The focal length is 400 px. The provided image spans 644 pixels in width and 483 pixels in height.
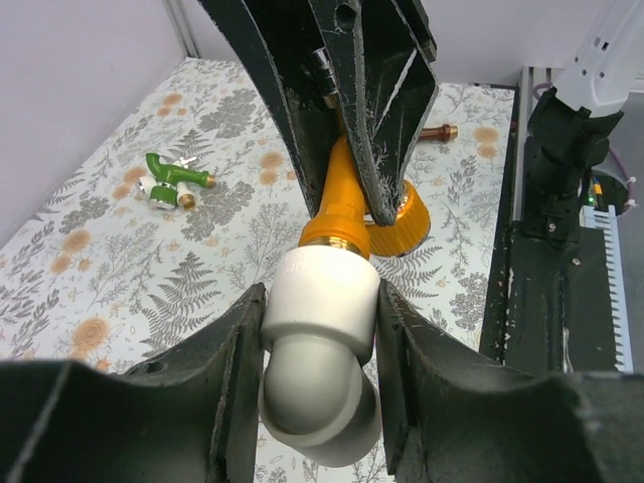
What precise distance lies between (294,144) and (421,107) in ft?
0.207

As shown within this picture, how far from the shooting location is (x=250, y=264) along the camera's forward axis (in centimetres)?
54.0

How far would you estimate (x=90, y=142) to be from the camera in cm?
72.2

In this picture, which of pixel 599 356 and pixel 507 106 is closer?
pixel 599 356

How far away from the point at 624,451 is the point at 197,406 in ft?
0.194

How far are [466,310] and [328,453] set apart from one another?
386 millimetres

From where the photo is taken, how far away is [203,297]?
0.517m

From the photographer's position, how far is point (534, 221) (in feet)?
1.710

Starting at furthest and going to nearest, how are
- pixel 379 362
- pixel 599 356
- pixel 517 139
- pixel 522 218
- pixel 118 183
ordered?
pixel 118 183
pixel 517 139
pixel 522 218
pixel 599 356
pixel 379 362

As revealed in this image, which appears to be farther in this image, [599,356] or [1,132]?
[1,132]

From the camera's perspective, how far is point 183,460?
64mm

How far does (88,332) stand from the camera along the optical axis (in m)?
0.504

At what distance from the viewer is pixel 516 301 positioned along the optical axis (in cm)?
46.7

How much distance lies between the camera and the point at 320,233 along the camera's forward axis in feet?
0.462

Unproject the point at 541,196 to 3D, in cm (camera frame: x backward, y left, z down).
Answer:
(-53.9, -29.4, -6.3)

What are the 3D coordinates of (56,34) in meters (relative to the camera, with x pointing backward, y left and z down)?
(-0.629, 0.437, -0.335)

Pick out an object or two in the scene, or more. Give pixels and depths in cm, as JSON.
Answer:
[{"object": "green faucet", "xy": [170, 174], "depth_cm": 60.1}, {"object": "white fitting", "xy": [325, 293], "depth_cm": 11.8}]

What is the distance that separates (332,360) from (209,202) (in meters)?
0.547
